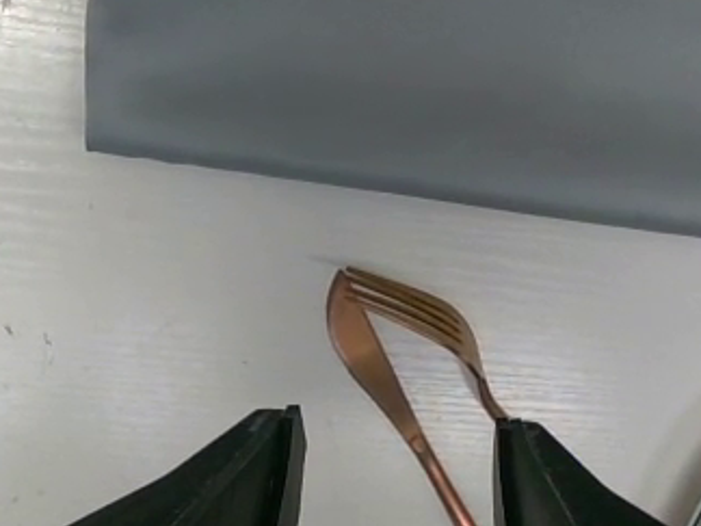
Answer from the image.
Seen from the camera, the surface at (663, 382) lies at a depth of 34 cm.
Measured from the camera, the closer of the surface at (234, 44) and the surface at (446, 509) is the surface at (234, 44).
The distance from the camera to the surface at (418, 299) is 30 cm.
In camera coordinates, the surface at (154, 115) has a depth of 26 cm.
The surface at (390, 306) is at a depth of 30 cm.
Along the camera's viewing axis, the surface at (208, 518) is 10 cm out.
